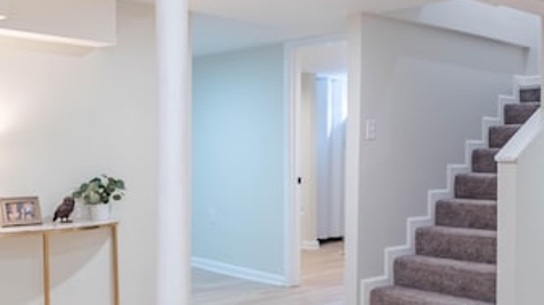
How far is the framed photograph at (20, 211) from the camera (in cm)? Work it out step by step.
Edges: (0, 211), (41, 211)
Actual size ≈ 23.5 cm
Size in pixels = 41 - 0 = 41 px
Focal length ≈ 680 px
Depth = focal length · actual size / size in pixels = 680 · 23.5 / 41 = 389.8 cm
